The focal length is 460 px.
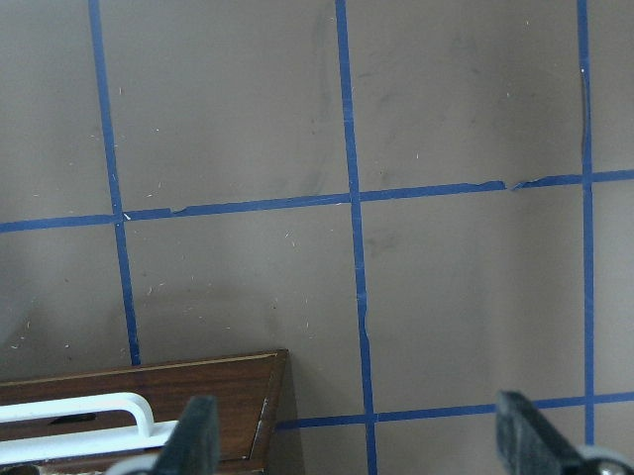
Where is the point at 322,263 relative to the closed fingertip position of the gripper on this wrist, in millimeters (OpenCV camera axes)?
(-8, -32, 318)

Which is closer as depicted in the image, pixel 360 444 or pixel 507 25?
pixel 507 25

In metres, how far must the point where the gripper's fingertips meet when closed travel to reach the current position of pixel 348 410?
0.360

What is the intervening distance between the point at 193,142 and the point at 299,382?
274mm

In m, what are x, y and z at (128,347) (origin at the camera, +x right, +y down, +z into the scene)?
(-0.202, 0.115, 0.488)

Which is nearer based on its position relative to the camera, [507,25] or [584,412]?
[507,25]

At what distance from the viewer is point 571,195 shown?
1.543ft

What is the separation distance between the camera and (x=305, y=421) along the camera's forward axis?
0.497 meters

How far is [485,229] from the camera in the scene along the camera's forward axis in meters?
0.474

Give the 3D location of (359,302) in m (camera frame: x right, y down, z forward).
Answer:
(0.043, 0.066, 0.483)

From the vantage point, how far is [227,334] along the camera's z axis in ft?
1.596

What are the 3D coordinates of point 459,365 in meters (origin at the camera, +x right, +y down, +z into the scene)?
(0.150, 0.135, 0.491)

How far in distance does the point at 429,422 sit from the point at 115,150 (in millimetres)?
436

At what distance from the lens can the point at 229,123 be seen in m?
0.462

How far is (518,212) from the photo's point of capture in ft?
1.550

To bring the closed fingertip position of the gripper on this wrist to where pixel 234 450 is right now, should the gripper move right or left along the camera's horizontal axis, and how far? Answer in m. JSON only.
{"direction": "left", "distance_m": 0.069}

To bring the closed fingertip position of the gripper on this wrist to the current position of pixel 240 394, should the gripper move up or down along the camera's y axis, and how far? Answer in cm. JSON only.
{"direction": "down", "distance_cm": 7.8}

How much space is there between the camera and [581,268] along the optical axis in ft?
1.572

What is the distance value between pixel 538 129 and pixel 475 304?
0.189 metres

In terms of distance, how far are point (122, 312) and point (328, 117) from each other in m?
0.295

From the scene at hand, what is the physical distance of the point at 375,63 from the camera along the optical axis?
1.494ft

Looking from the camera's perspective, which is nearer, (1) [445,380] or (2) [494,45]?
(2) [494,45]

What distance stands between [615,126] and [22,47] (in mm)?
598

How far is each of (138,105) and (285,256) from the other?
21.2 cm

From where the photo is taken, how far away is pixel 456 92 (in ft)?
1.505
